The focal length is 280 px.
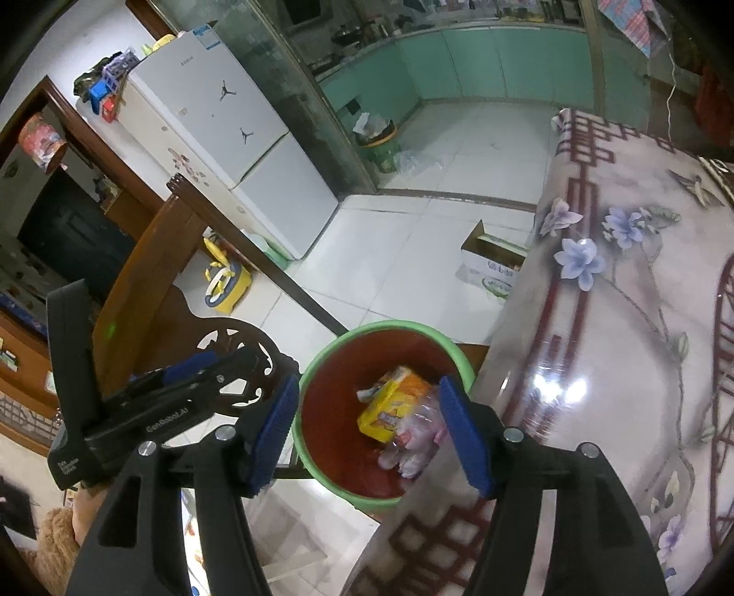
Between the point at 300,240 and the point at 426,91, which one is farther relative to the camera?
the point at 426,91

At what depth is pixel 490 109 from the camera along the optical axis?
5.531ft

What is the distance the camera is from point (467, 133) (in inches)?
63.77

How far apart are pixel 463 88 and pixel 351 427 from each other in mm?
2658

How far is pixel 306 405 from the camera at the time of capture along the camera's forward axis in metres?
0.378

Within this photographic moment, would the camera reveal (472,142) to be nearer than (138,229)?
Yes

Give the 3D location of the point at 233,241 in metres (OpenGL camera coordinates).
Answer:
(-0.210, 0.106, -0.397)

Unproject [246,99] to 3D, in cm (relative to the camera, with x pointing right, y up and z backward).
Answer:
(-59.1, 101.6, -99.3)

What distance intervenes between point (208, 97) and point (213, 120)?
0.125 metres

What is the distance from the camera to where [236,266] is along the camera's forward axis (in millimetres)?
1647

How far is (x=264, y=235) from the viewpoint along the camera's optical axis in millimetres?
1484

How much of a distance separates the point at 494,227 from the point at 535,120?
1.208m

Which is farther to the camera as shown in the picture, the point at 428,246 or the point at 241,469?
the point at 428,246

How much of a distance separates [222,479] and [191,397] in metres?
0.087

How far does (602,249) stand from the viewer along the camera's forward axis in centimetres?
21.8

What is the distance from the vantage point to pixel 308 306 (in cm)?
52.1

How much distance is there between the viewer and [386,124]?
1.513 metres

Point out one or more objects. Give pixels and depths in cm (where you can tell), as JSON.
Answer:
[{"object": "floral cloth", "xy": [619, 366]}, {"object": "yellow-orange drink carton", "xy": [392, 404], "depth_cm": 44.5}, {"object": "crushed clear plastic bottle", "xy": [413, 440]}]
